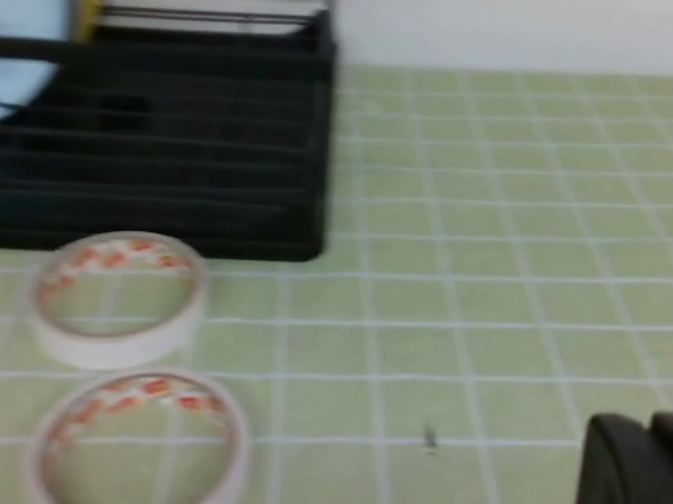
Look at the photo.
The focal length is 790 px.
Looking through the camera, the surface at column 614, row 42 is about 27.4in away.
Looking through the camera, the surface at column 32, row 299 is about 16.0in away.
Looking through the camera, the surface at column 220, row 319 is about 16.9in away.
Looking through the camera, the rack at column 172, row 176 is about 19.7in away.
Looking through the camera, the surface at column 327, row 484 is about 13.8in away.
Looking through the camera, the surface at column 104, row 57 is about 15.3in away.
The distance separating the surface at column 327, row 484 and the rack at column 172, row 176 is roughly 9.2in.
